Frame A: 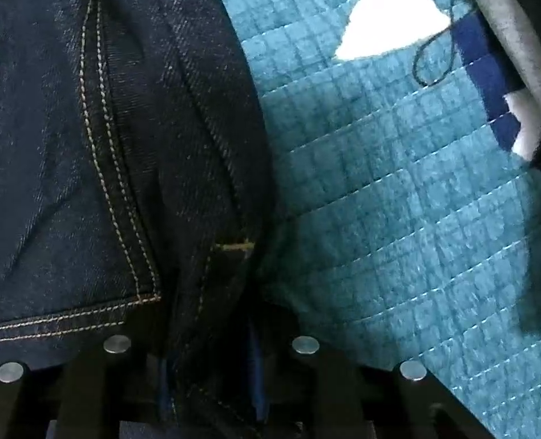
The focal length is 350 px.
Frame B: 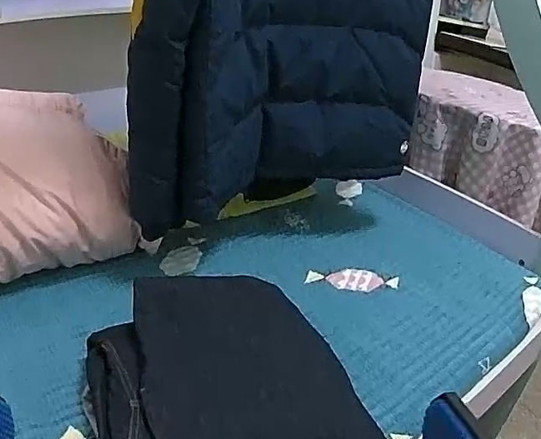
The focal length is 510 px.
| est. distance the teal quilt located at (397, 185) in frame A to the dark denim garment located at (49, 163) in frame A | 0.128 meters |
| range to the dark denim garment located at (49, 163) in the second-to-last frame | 0.114 meters |
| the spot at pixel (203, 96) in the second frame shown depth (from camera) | 0.682 meters |
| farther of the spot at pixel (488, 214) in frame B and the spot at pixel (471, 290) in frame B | The spot at pixel (488, 214) in frame B |
